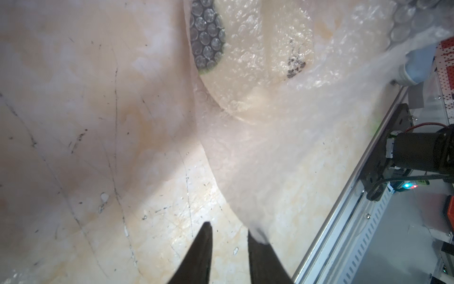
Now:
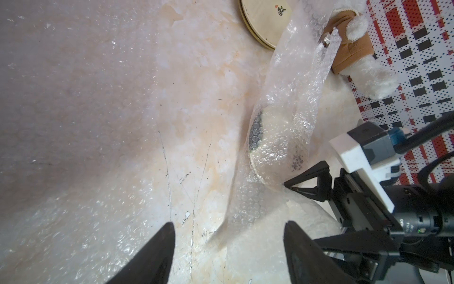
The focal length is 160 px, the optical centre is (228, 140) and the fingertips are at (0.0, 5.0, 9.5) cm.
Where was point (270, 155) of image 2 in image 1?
[240, 60]
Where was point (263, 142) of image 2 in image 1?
[222, 40]
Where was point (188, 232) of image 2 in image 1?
[116, 220]
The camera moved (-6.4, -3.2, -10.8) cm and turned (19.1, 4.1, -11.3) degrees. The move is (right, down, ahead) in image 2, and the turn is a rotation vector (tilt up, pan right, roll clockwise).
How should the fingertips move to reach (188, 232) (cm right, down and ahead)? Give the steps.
Same point in image 1: (116, 220)
Lens distortion: small
Corrected for the turn = (116, 220) rotated by (-19.1, -4.1, 11.3) degrees = (41, 276)
Disparity in x = 41 - 188 = -147 px
Pixels from centre = 41 - 228 = -187 px
Depth = (focal length * move right - pixels from centre * move ahead) / disparity = (160 * (-6.4) - (-187) * (-10.8)) / (-147) = (-1024 - 2019.6) / (-147) = -3043.6 / (-147) = 20.7 cm
Right of the camera: about -5.3 cm
Down from the camera: about 11.2 cm
From the fingertips = (right, down, depth) - fingertips = (-5.3, 11.2, 20.7) - (0.0, 5.0, 9.5) = (-5.3, 6.2, 11.2) cm
Would the fingertips close on that exact spot? no
